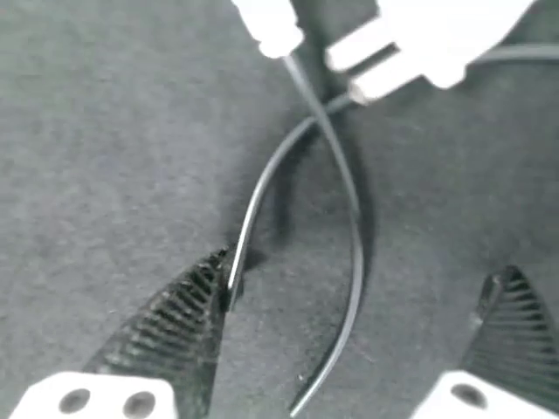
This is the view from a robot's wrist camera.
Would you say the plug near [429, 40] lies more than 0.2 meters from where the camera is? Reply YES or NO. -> NO
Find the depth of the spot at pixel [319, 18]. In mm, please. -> That's 90 millimeters.
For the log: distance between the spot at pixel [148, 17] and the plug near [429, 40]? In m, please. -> Straight line: 0.062 meters.
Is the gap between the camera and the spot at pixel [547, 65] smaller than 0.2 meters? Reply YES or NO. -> YES
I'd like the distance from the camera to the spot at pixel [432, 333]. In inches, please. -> 5.1 inches, roughly.
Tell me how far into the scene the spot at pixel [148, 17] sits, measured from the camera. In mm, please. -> 91 millimeters from the camera.
